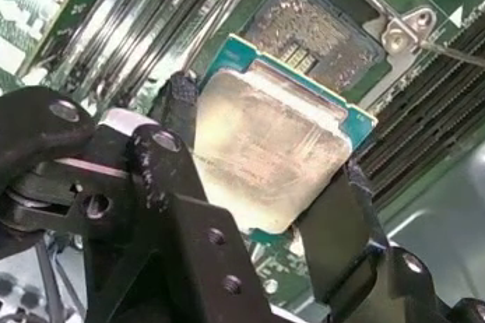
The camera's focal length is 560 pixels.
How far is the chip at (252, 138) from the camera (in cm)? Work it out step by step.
True size ~ 4.1 cm
Edge pixels: (197, 105), (326, 183)
Apparent size = sqrt((326 - 197)**2 + (183 - 105)**2) = 151 px
Depth = focal length * true size / apparent size = 560 * 4.1 / 151 = 15.2 cm
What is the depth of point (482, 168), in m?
0.242
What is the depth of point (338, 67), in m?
0.222
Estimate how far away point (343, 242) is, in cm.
13.5
